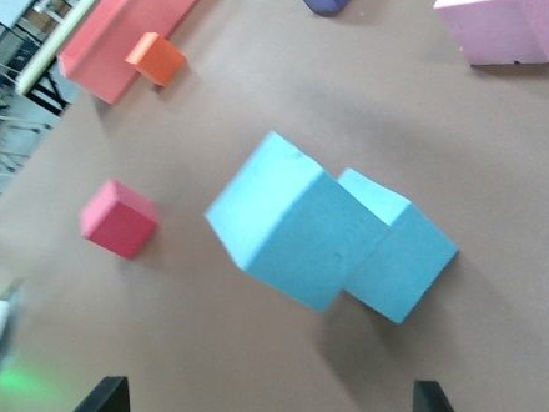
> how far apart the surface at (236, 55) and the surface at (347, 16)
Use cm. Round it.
Estimated: 21 cm.
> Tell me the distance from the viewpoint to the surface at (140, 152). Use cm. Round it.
The camera is 75 cm from the surface at (140, 152).
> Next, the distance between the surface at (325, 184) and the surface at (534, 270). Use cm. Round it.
13 cm
